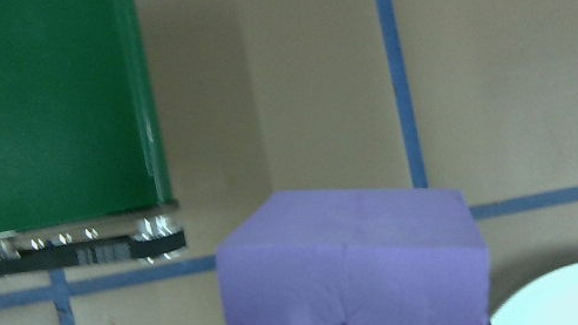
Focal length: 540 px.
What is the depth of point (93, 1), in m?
0.274
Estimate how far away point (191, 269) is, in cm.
35.2
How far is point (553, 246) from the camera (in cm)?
35.3
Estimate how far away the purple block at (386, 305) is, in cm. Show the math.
True size ≈ 6.1 cm
Edge pixels: (224, 305), (487, 305)
Size in the image = 487 - 224 = 263 px
Depth = focal length × true size / size in the image = 540 × 6.1 / 263 = 12.5 cm
